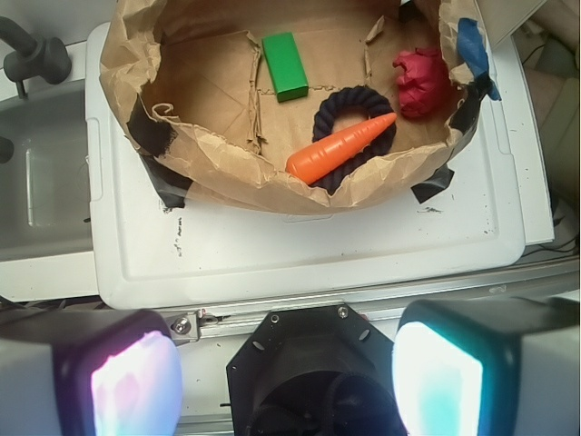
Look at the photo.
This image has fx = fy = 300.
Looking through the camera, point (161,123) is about 15 cm away.
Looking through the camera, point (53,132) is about 32 cm away.
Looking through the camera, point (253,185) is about 15 cm away.
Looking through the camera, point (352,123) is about 26 cm away.
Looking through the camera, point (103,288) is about 27 cm away.
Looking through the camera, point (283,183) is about 15 cm away.
